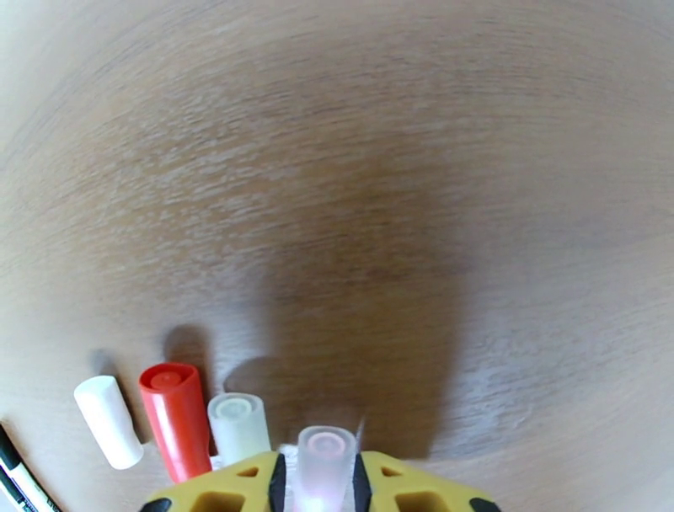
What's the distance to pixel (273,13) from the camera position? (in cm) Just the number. 6.9
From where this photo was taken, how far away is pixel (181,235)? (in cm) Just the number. 8.7
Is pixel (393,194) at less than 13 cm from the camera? Yes
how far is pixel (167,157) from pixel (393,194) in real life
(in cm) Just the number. 5.8
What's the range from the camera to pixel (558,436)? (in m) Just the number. 0.090
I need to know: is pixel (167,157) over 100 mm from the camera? No
